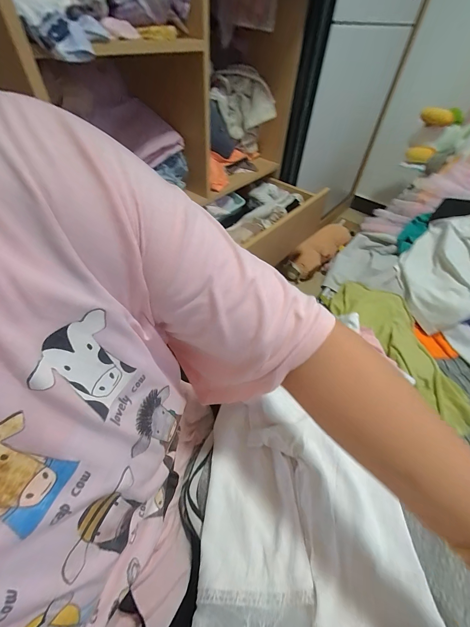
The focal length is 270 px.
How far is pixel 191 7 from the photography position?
60.9 centimetres

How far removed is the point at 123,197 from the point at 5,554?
0.222 metres

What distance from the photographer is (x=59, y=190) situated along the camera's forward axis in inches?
6.12

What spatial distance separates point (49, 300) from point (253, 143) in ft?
3.844

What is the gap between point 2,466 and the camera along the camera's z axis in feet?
0.497

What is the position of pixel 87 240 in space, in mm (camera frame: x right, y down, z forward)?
(-90, -45, 166)

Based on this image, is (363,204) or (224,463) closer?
(224,463)

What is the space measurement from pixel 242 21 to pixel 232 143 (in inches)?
13.72

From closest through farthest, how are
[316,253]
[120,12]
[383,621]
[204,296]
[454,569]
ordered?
[204,296] < [383,621] < [454,569] < [120,12] < [316,253]

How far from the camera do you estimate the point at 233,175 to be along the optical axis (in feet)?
3.416

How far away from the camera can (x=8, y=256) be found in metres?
0.145

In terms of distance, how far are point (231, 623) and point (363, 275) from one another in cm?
65.1

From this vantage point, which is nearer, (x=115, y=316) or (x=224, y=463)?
(x=115, y=316)

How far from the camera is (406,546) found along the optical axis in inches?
12.62

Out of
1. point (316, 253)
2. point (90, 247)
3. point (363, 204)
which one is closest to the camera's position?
point (90, 247)

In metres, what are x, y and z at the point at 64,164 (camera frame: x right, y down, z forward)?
(-0.100, -0.087, 0.159)

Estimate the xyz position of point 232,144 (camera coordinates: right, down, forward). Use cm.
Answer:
(-0.8, -62.8, 100.3)

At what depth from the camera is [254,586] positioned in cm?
29.5

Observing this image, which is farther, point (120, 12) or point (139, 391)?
point (120, 12)

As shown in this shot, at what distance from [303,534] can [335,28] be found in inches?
53.16

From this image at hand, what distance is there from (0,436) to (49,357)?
0.047 m

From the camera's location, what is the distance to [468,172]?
84.8cm

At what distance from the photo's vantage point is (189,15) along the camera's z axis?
621mm
